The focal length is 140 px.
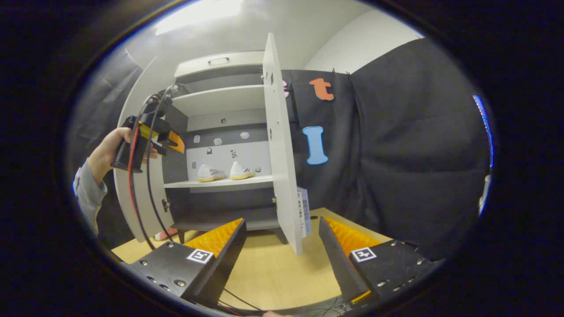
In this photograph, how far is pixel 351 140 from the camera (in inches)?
40.68

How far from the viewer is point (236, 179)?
0.501 m

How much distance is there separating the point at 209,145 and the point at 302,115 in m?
0.706

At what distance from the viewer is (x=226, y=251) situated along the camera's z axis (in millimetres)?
80

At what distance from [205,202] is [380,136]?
125.8cm

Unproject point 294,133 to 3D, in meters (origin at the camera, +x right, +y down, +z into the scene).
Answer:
(0.088, -0.233, 1.001)

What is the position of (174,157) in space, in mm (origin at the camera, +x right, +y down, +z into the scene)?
(-539, -21, 558)

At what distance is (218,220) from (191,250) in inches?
20.22

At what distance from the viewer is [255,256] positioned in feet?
1.273

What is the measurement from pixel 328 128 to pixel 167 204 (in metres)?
1.127

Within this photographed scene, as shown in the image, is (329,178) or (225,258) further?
(329,178)

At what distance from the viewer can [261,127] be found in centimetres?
79.2

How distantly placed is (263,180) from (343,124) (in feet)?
2.859

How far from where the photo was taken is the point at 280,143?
0.296 m

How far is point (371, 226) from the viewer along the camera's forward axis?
894 millimetres

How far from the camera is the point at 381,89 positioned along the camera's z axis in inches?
29.34

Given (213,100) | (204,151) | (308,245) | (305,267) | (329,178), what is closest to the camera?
(305,267)

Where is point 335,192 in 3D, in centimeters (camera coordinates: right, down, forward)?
(41.3, 26.8, 101.4)

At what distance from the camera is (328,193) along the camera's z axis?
100.1 centimetres

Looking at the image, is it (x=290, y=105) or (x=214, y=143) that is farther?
(x=290, y=105)

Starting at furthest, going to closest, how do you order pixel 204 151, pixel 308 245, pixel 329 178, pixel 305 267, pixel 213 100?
pixel 329 178 → pixel 204 151 → pixel 213 100 → pixel 308 245 → pixel 305 267

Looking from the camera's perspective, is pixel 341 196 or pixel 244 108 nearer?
pixel 244 108

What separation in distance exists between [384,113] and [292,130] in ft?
2.382
